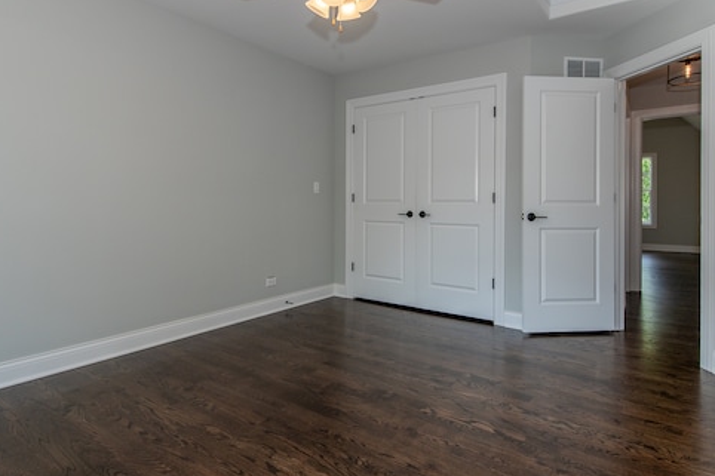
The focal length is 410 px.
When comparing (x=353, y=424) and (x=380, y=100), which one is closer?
(x=353, y=424)

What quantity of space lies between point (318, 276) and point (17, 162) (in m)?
2.92

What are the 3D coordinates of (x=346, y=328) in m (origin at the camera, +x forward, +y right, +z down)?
(3.68, -0.10, 0.79)

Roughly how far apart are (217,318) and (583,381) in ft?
9.34

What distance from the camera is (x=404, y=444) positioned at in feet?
6.28

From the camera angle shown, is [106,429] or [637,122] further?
[637,122]

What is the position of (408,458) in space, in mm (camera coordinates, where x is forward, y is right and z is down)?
(1805, 220, 947)

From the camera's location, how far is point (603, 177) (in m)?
3.49

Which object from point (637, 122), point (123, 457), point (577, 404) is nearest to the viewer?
point (123, 457)

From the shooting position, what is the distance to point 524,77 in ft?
11.4

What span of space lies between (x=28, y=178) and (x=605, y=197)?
4.24 meters

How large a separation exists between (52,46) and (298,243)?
2.62 metres

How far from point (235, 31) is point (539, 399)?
3.63 metres

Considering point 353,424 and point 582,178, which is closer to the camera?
point 353,424

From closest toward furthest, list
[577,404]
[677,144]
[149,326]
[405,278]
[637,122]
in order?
[577,404]
[149,326]
[405,278]
[637,122]
[677,144]

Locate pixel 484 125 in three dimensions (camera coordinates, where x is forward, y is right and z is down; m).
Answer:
(3.85, 1.19, -1.06)

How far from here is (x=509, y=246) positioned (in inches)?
150

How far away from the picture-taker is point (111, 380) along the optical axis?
260 cm

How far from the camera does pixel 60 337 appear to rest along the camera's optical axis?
8.96ft

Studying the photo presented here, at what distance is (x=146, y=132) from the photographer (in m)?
3.10

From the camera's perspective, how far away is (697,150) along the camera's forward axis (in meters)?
8.72

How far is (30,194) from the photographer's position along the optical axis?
8.37ft

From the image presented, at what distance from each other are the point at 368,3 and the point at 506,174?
2243 millimetres
